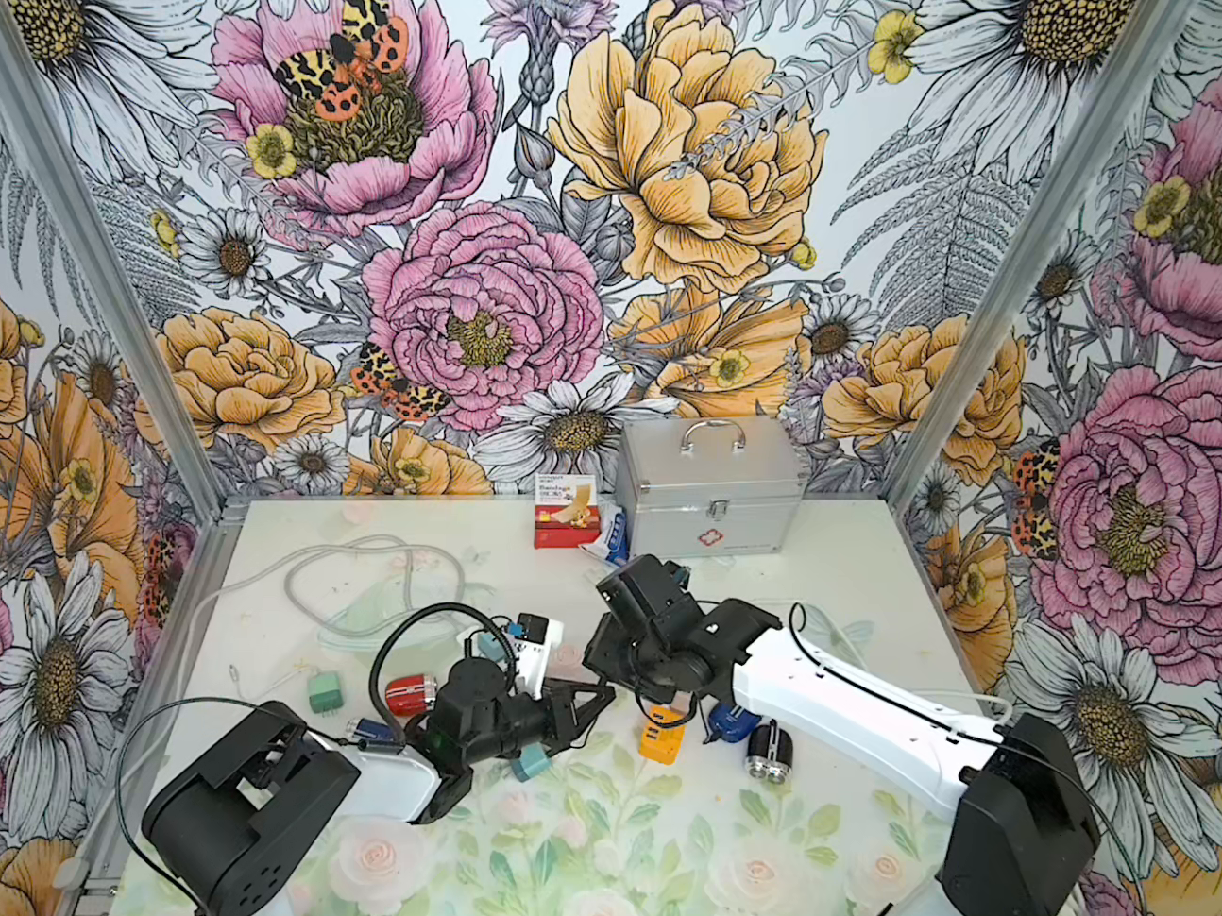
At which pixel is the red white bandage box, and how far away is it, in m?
(567, 511), 1.175 m
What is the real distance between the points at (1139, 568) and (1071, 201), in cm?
44.9
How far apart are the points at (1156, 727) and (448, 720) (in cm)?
75.5
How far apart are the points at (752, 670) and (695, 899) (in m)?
0.403
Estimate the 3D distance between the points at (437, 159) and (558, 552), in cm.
57.9
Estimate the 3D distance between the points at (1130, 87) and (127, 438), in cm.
128.4
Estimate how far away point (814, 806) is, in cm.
89.4
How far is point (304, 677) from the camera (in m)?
1.008
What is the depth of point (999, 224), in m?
0.919
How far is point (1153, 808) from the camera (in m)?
0.775
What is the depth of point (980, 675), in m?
1.057
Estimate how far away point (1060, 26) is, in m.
0.761
